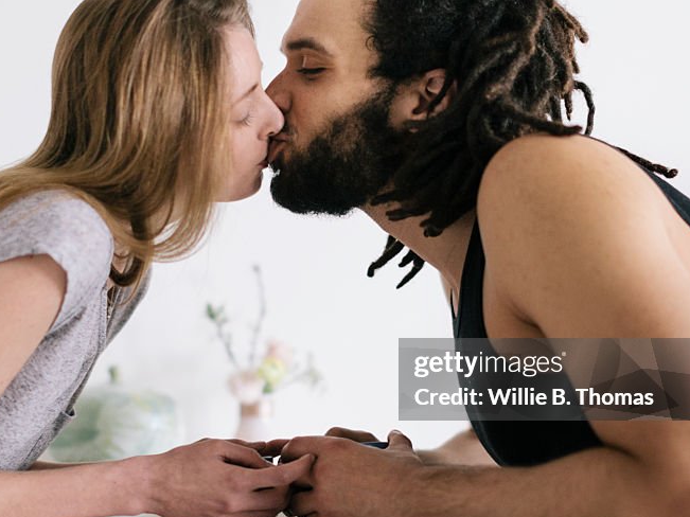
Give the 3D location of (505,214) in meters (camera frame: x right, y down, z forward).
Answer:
(0.16, -0.04, 1.00)

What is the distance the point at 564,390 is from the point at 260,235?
193 cm

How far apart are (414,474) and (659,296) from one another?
33cm

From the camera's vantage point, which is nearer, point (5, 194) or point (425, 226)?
point (5, 194)

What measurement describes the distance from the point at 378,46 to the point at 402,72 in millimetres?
54

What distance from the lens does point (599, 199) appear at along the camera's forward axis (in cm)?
94

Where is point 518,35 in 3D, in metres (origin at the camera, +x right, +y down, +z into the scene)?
(0.23, -0.30, 1.36)

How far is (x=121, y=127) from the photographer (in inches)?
46.3

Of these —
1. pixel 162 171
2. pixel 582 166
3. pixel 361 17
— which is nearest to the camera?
pixel 582 166

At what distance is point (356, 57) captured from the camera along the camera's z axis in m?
1.48

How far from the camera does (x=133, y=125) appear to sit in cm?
118

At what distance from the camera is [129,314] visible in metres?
1.40

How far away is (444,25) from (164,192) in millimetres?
493

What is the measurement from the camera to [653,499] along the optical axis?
0.86 m

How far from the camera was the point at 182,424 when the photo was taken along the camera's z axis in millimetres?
2746

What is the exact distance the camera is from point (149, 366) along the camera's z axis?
2848 mm

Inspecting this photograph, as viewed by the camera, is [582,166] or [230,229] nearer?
[582,166]

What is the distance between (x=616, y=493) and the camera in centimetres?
89

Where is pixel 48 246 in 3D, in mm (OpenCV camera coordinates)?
(-288, -12, 962)

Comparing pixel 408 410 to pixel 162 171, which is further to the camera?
pixel 408 410

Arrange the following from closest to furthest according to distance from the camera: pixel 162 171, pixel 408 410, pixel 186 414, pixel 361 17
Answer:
1. pixel 162 171
2. pixel 361 17
3. pixel 408 410
4. pixel 186 414

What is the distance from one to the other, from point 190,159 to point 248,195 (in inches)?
10.3

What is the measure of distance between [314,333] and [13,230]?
1979mm
